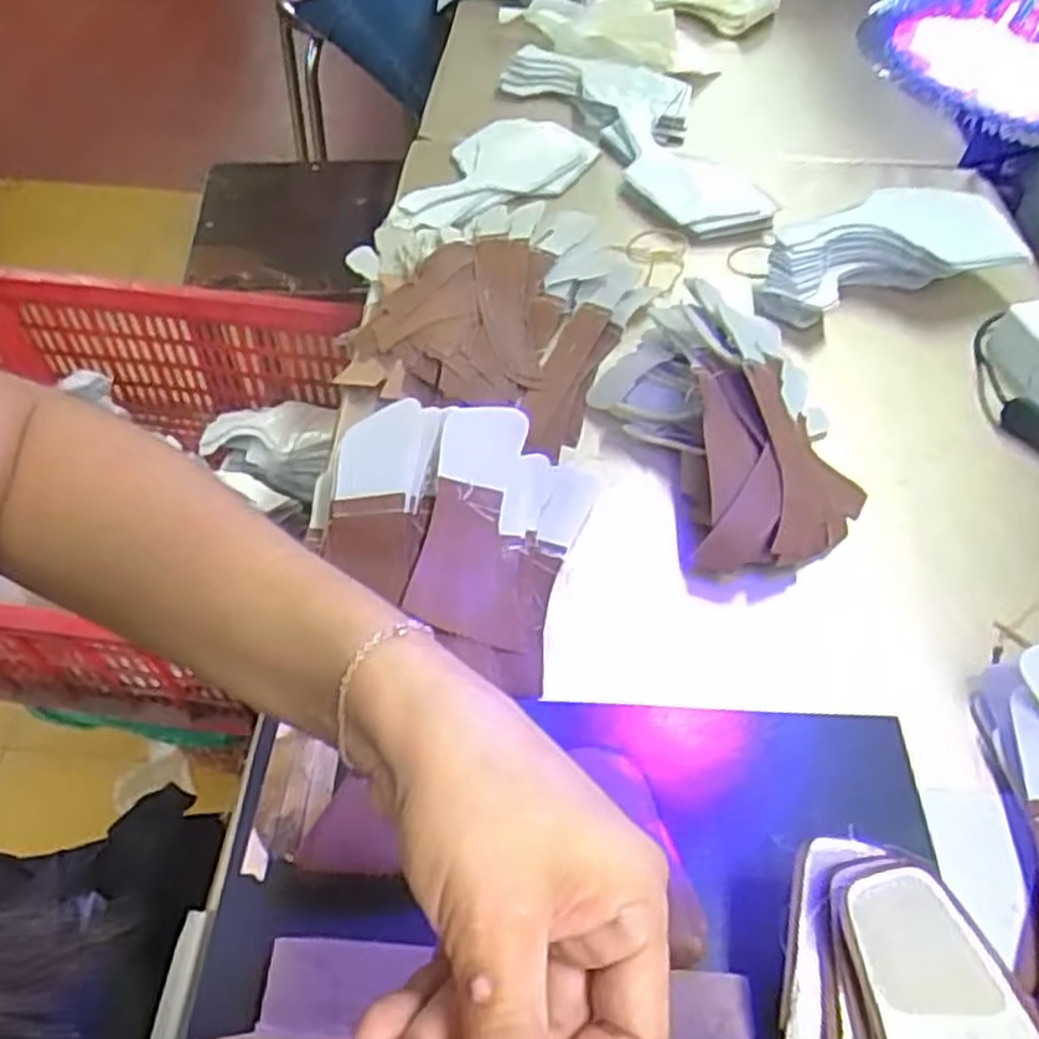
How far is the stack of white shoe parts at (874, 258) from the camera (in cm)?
64.4
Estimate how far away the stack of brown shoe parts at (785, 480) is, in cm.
50.3
